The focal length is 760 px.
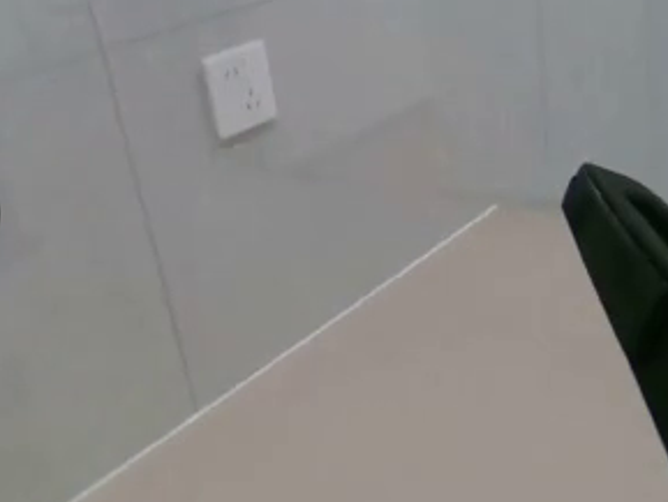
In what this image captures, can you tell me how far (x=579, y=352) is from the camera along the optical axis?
2.757 ft

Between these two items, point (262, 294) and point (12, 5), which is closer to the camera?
point (12, 5)

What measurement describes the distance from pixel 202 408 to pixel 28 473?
20.4 cm

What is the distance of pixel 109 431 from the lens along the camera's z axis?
716mm

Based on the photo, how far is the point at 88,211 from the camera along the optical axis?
0.66 meters

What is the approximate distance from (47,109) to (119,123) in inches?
2.89

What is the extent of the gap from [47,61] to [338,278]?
0.46m

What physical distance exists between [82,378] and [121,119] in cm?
24.2

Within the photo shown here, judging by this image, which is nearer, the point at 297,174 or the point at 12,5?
the point at 12,5

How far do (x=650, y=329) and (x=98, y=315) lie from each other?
643 mm

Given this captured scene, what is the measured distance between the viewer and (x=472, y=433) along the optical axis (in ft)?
2.38

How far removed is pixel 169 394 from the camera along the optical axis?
0.77m

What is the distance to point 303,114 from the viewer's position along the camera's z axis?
86.4 cm

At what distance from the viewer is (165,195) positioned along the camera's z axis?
28.75 inches

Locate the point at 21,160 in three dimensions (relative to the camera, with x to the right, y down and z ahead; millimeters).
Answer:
(-260, -75, 607)

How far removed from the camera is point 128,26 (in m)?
0.67

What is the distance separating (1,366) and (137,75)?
11.33 inches

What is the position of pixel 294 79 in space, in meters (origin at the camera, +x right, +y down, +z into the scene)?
(-0.046, -0.190, 0.845)

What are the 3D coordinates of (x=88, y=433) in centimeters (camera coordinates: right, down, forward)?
(-23.2, 17.3, 69.7)

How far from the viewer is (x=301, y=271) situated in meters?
0.90

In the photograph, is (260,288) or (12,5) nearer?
(12,5)
